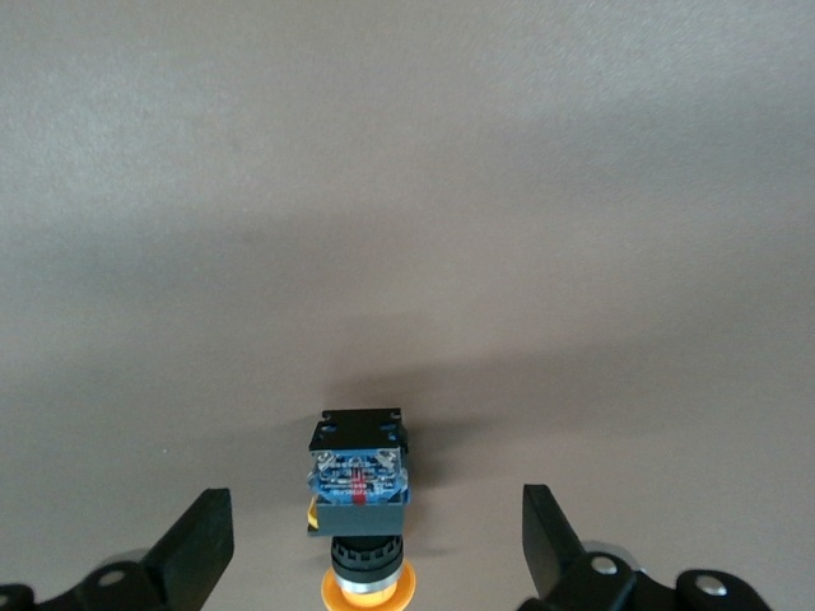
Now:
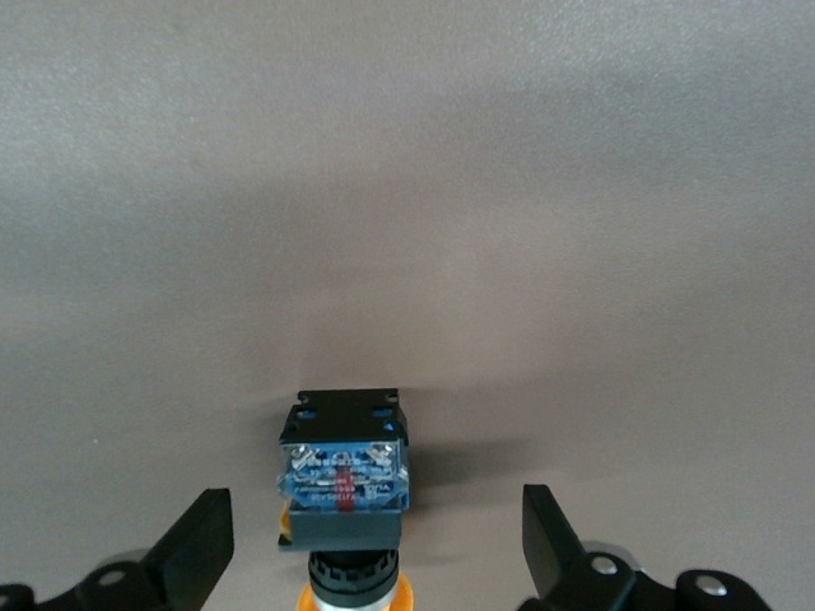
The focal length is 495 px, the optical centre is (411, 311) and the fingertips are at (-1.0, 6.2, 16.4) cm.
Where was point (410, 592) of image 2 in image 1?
[413, 574]
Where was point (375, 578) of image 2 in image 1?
[383, 559]
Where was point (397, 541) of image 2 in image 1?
[401, 529]
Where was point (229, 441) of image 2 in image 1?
[266, 446]
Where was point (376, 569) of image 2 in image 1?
[384, 552]
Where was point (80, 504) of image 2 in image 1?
[150, 501]
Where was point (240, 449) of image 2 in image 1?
[276, 453]
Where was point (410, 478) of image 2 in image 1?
[409, 476]
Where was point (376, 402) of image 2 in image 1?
[383, 419]
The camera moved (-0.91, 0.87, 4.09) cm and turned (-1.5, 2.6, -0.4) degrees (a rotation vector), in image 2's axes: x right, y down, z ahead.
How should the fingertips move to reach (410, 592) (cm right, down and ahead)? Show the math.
Same point in image 1: (413, 574)
Lens distortion: small
With the camera's turn undone = (413, 574) rotated by (1.5, -2.6, 0.4) degrees = (389, 558)
Disparity in y = 558 - 592 = -34 px
Pixels from centre = 558 - 311 = 247 px
Depth = (focal length · move down - pixels from centre · move ahead) / disparity = (495 · 0.87 - 247 · 4.09) / (-34) = (430.65 - 1010.23) / (-34) = -579.58 / (-34) = 17.0 cm
Right of the camera ≈ 0.0 cm
Down from the camera ≈ 9.8 cm
Offset = (right, down, depth) - fingertips = (0.0, 9.8, 17.0) - (-1.0, 6.2, 16.4) = (1.0, 3.6, 0.6) cm
Between the fingers? no
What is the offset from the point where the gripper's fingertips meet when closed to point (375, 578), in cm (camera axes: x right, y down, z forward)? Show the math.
Same point in image 1: (383, 559)
Lens distortion: small
With the camera's turn undone = (383, 559) rotated by (1.5, -2.6, 0.4) degrees = (359, 544)
Disparity in y = 544 - 578 = -34 px
Pixels from centre = 544 - 311 = 233 px
Depth = (focal length · move down - pixels from centre · move ahead) / disparity = (495 · 0.87 - 233 · 4.09) / (-34) = (430.65 - 952.97) / (-34) = -522.32 / (-34) = 15.4 cm
Right of the camera = (x - centre x) · depth / focal length = (375 - 411) · 15.4 / 495 = -1.1 cm
Down from the camera = (y - centre y) · depth / focal length = (578 - 311) · 15.4 / 495 = 8.3 cm
Offset = (right, down, depth) - fingertips = (-1.1, 8.3, 15.4) - (-1.0, 6.2, 16.4) = (-0.1, 2.1, -1.0) cm
Between the fingers? no
